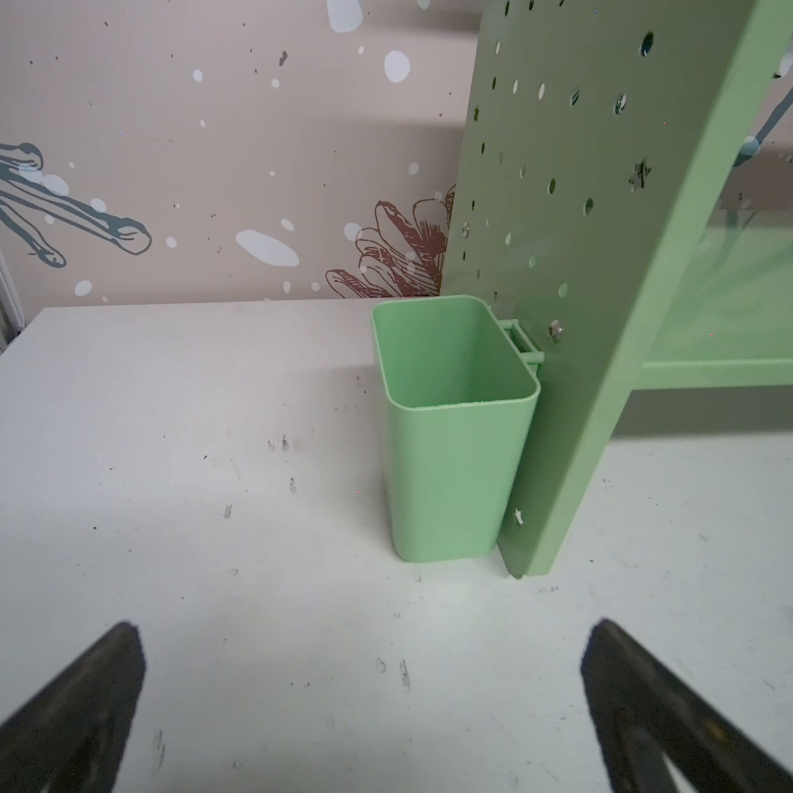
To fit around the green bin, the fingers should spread 58 mm.
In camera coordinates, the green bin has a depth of 176 mm.
